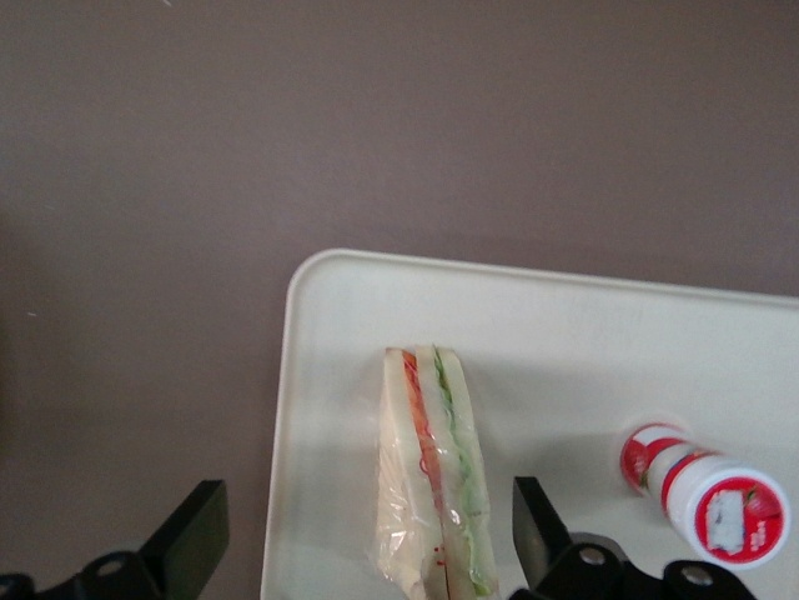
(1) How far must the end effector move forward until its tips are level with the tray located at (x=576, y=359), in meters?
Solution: The tray located at (x=576, y=359): 0.154 meters.
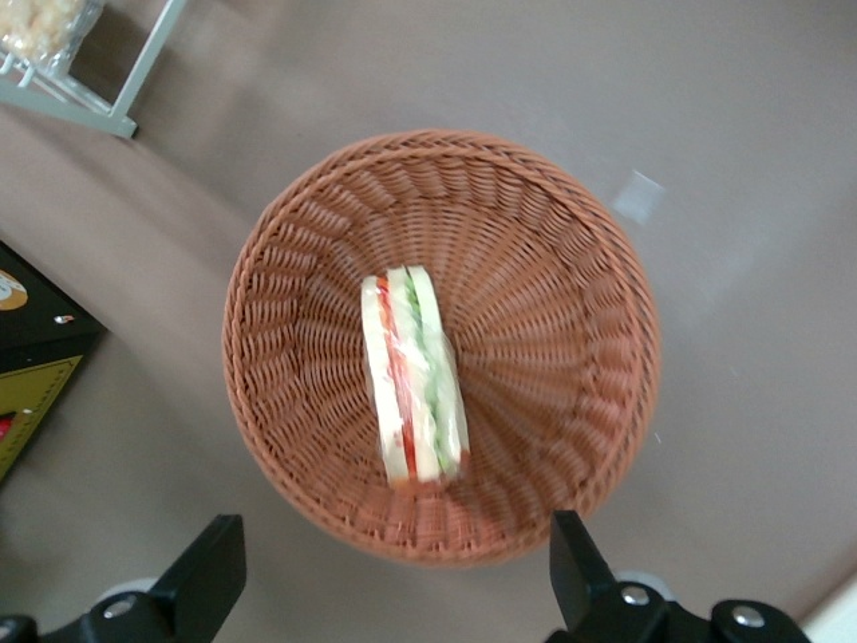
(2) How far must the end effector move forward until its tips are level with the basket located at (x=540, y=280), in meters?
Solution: The basket located at (x=540, y=280): 0.218 meters.
